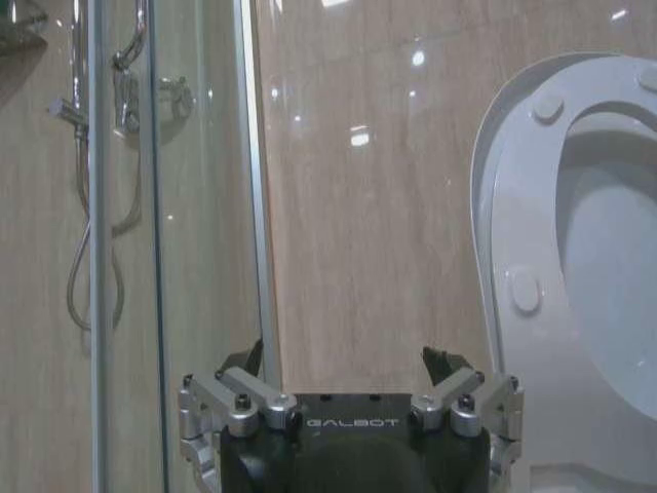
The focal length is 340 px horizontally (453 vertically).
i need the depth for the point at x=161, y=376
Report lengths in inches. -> 16.4 inches.
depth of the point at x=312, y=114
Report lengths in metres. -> 0.882 metres.
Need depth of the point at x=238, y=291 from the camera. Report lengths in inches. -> 27.5 inches.
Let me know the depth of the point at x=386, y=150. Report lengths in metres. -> 0.842 metres.
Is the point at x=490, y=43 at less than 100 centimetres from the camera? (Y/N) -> Y.
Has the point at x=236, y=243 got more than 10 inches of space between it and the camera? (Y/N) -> Y.
